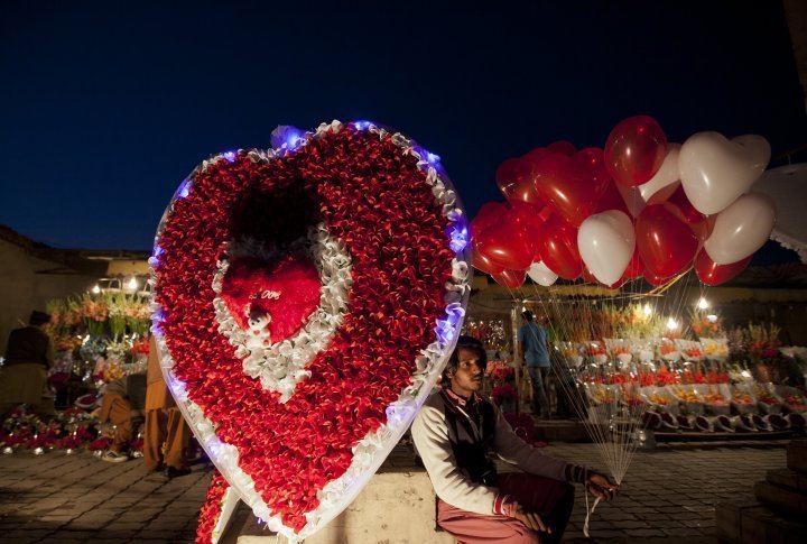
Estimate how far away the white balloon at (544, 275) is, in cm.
470.3
